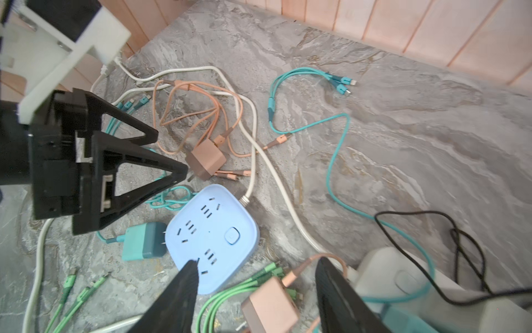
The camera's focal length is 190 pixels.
(1) On a slide of this picture viewed from its printed side, which way from the teal plug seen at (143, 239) is the button seen at (231, 235), left or right?
Solution: right
(2) If the button seen at (231, 235) and the teal plug were both pushed leftward across the camera's view, which of the button seen at (231, 235) or the teal plug would be in the lead?
Solution: the teal plug
